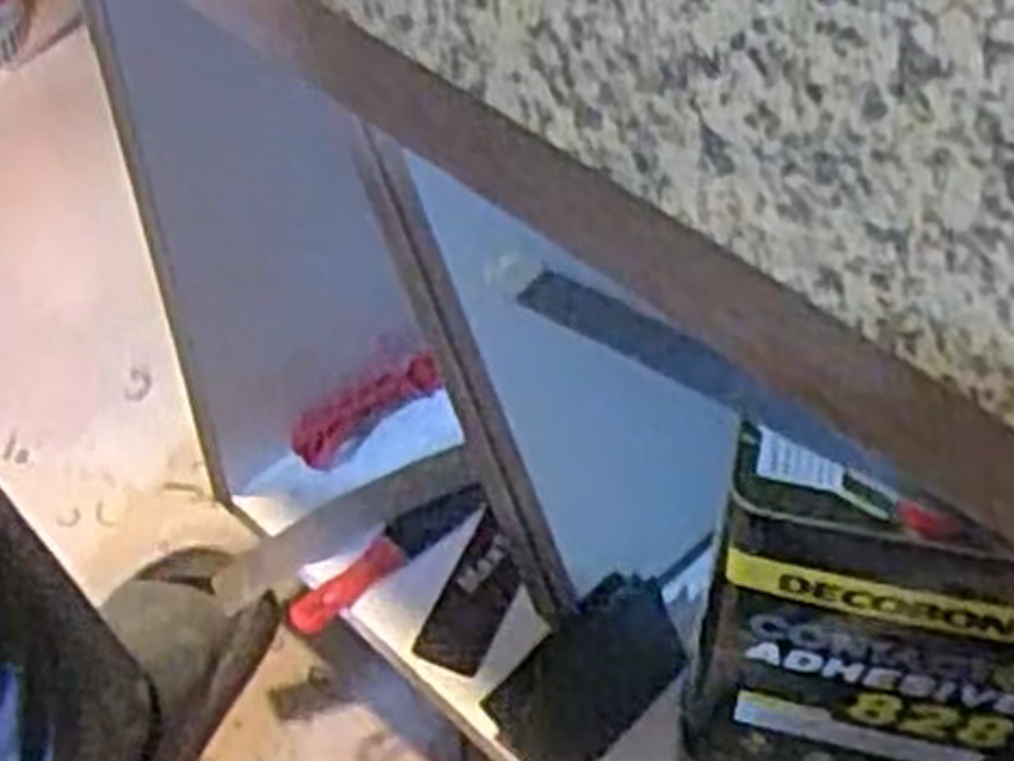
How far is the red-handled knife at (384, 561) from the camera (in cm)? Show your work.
Edge pixels: (290, 627), (477, 485)
Actual size across the view: about 14.6 cm
Size in the image = sqrt((477 - 290)^2 + (627 - 485)^2) = 235 px
Focal length: about 1470 px
Depth = focal length * actual size / size in the image = 1470 * 14.6 / 235 = 91.3 cm
